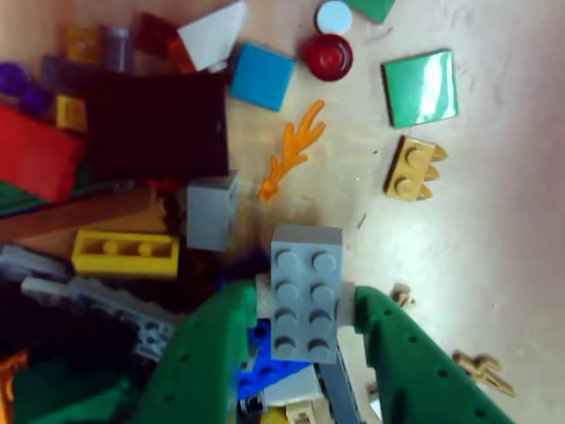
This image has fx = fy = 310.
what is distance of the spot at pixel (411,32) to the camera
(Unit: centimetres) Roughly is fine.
12 cm
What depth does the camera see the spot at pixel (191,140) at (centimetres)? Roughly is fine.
11 cm
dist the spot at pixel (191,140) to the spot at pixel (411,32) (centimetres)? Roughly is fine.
9 cm
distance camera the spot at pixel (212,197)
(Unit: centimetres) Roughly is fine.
11 cm
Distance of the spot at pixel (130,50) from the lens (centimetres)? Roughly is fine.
12 cm
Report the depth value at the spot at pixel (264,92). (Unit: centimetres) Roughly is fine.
12 cm
